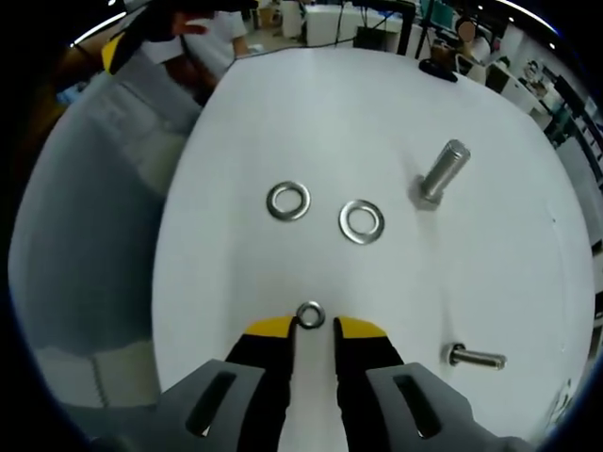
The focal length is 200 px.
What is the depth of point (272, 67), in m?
0.271
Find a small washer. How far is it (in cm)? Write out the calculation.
Location: (285, 216)
Opposite edges: (267, 201), (310, 201)
Apparent size = 310 − 267 = 43 px
Physical size ≈ 3.5 cm
Distance = focal length × physical size ÷ apparent size = 200 × 3.5 ÷ 43 = 16.3 cm
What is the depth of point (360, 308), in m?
0.125
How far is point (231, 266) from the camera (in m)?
0.139
